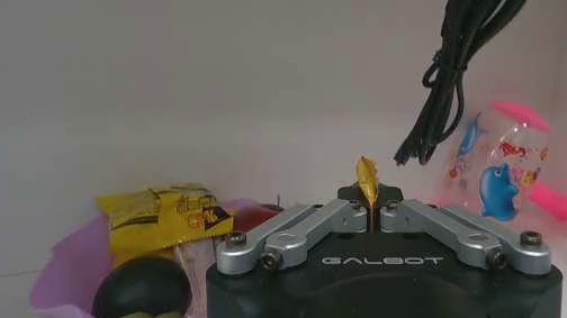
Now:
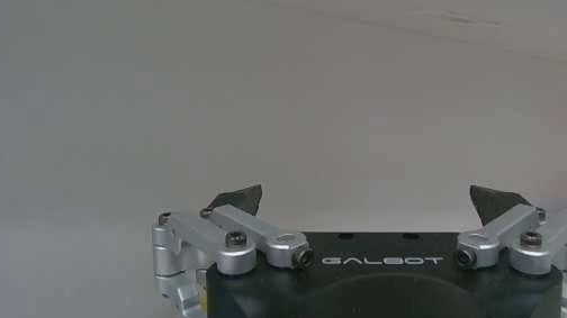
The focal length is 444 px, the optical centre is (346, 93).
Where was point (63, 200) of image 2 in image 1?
out of view
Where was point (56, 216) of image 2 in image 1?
out of view
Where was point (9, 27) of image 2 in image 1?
out of view
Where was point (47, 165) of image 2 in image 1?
out of view
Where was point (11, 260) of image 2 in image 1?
out of view
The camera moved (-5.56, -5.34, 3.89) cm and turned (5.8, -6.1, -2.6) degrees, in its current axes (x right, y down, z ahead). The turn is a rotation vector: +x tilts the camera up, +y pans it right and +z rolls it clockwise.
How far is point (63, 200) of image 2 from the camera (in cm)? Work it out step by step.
Match in image 1: out of view, so can't triangulate
Depth by eye ≈ 37.4 cm
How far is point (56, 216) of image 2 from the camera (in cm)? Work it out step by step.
Match in image 1: out of view, so can't triangulate
Depth by eye ≈ 37.4 cm
